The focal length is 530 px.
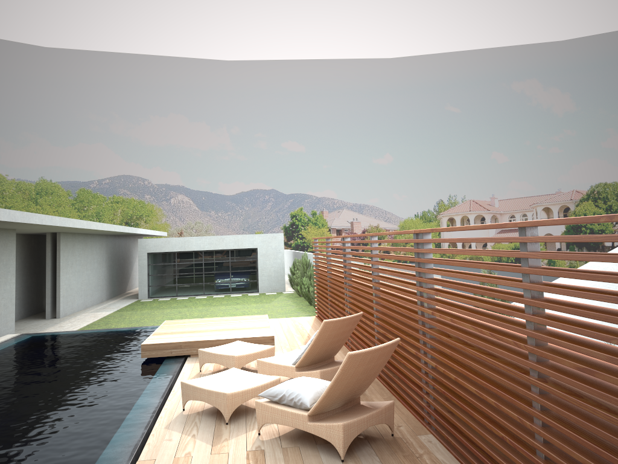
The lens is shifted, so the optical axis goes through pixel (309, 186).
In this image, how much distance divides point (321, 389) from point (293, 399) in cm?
26

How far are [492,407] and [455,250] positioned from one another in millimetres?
1073

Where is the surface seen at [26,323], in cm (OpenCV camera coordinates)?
(-925, 447, 1749)

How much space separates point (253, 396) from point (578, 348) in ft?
11.6

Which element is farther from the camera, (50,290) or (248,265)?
(248,265)

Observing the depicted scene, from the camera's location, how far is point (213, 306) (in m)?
20.5

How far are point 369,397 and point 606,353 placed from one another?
3726 millimetres

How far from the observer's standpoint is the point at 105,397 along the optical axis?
6.13 m

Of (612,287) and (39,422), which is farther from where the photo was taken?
(612,287)

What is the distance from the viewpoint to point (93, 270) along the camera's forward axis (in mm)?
22803

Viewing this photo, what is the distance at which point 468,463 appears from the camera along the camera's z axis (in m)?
3.87

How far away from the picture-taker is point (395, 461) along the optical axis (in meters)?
4.03

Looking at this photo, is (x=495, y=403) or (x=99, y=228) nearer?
(x=495, y=403)

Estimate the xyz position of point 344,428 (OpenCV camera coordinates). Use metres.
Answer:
(0.27, 1.83, 4.07)

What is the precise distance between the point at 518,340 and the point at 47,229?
16.3m

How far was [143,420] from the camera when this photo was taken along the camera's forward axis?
5.24m

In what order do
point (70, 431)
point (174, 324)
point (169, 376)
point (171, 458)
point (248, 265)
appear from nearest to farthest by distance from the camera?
1. point (171, 458)
2. point (70, 431)
3. point (169, 376)
4. point (174, 324)
5. point (248, 265)

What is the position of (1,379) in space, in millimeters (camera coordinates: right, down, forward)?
(-4169, 2599, 7231)

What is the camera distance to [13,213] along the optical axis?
37.6 feet

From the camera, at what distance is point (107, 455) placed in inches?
173

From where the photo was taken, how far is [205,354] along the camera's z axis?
23.2ft

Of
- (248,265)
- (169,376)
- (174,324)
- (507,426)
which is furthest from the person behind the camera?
(248,265)

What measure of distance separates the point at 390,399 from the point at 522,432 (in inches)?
105
